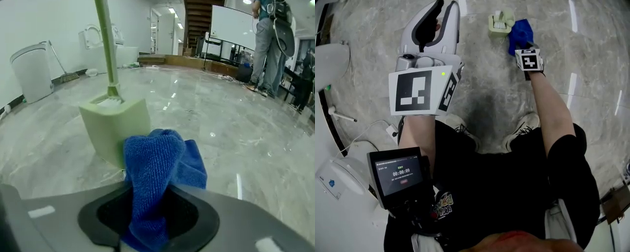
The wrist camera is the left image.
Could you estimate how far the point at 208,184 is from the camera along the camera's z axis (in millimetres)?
142

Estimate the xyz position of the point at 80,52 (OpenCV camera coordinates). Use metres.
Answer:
(-1.367, -1.383, 1.260)

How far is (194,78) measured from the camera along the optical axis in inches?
36.72

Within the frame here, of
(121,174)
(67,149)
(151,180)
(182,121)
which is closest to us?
(151,180)

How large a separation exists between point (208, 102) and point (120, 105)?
43.0 centimetres

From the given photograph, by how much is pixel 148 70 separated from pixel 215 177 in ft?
4.651

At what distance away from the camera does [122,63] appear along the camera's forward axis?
5.626 feet

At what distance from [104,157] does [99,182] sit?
0.046 metres

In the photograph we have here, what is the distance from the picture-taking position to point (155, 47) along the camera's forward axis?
4006 mm

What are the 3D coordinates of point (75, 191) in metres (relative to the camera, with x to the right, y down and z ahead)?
(-0.135, 0.107, 0.111)

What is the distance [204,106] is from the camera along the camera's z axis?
390 millimetres

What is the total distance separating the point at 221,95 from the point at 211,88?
144mm

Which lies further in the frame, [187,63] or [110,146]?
[187,63]

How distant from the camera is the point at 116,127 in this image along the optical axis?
112mm

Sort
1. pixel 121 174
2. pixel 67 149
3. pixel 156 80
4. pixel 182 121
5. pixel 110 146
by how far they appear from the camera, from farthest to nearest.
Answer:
pixel 156 80, pixel 182 121, pixel 67 149, pixel 121 174, pixel 110 146

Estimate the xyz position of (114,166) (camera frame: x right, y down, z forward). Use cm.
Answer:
(-7.8, 7.4, 15.9)

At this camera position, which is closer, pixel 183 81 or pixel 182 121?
pixel 182 121

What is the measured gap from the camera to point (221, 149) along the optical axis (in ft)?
0.679

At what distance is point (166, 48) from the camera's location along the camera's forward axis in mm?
3781

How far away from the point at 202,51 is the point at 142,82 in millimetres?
3583

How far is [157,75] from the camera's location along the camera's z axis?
0.903 metres

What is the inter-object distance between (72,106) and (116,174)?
42.7 cm
